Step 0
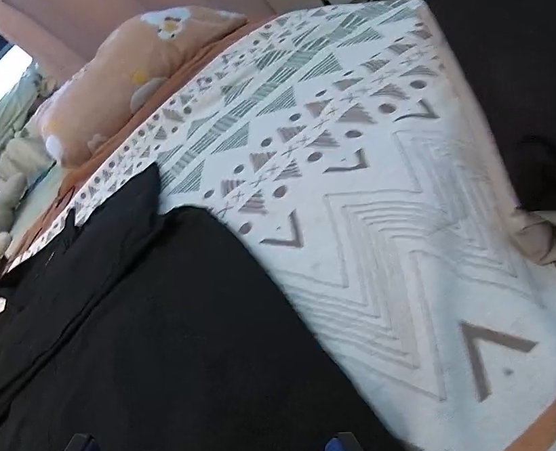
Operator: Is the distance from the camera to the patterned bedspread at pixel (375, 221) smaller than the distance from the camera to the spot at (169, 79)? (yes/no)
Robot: yes
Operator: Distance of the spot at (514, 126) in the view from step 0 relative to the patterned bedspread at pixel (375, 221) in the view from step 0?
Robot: ~128 millimetres
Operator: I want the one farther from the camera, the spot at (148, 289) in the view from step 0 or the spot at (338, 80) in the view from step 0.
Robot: the spot at (338, 80) in the view from step 0
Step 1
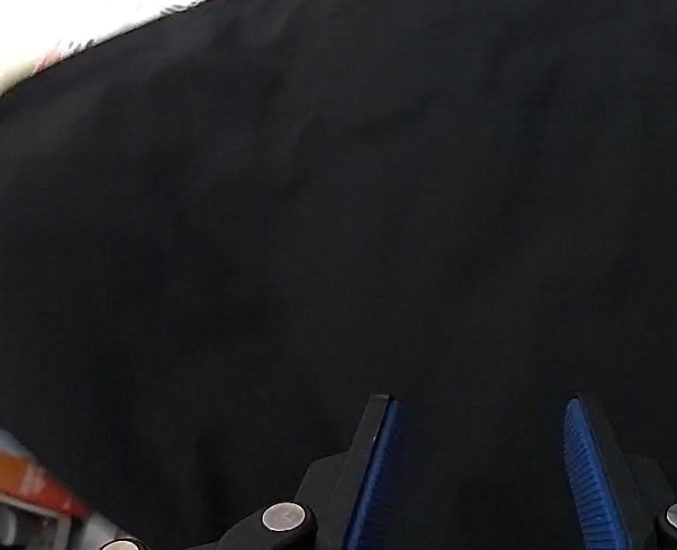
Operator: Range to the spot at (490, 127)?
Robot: ~222 millimetres
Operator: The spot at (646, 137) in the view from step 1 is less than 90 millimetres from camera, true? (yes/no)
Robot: no
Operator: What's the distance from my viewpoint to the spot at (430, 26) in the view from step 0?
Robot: ~448 millimetres
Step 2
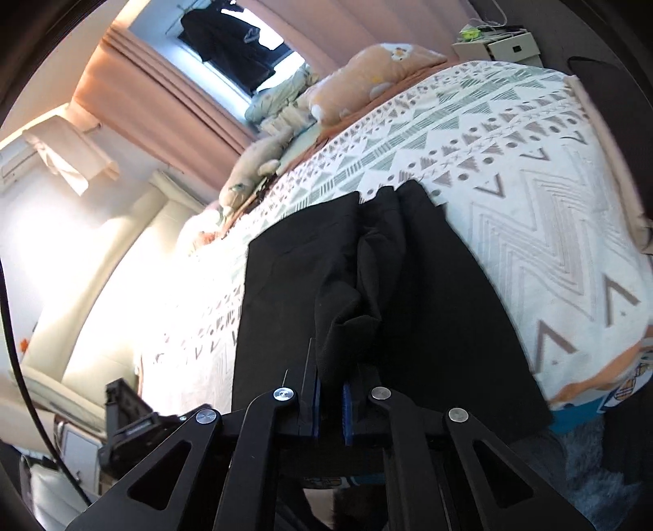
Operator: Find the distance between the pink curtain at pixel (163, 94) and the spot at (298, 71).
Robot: ~973 millimetres
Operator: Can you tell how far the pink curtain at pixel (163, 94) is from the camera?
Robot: ~1080 millimetres
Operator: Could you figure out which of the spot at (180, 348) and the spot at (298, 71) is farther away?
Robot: the spot at (298, 71)
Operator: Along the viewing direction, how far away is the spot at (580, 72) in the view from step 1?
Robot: ~218 millimetres
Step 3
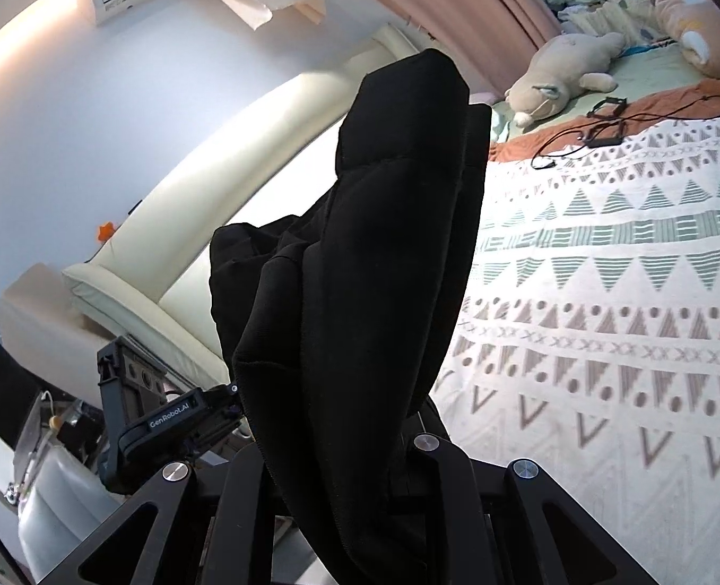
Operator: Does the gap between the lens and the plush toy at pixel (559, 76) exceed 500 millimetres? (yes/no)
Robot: yes
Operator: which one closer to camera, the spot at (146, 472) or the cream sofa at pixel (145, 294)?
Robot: the spot at (146, 472)
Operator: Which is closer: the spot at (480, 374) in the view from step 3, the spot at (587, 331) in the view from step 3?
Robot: the spot at (587, 331) in the view from step 3
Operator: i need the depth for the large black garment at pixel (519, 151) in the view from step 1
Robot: ~211 millimetres
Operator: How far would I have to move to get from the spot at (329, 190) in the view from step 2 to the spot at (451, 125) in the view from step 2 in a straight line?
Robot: ~318 millimetres
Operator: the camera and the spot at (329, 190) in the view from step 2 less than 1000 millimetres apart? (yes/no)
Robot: yes
